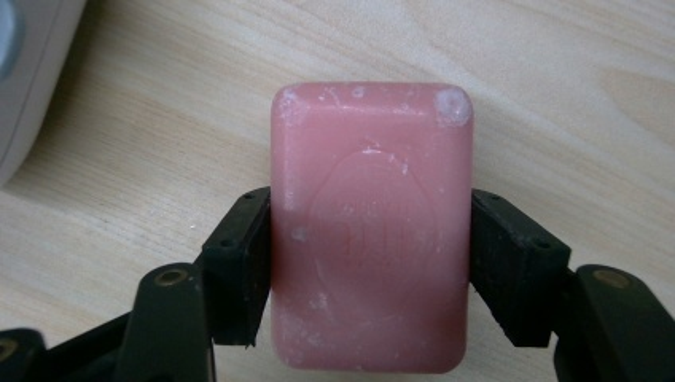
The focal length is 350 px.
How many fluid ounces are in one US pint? There are 16 US fluid ounces in one US pint.
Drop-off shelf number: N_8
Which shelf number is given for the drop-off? The drop-off shelf number is N_8.
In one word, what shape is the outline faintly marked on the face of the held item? Oval
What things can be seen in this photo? Pink soap bar, black gripper, wooden surface, pale object in corner
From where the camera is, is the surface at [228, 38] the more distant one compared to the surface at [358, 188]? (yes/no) yes
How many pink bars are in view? There is one pink bar.
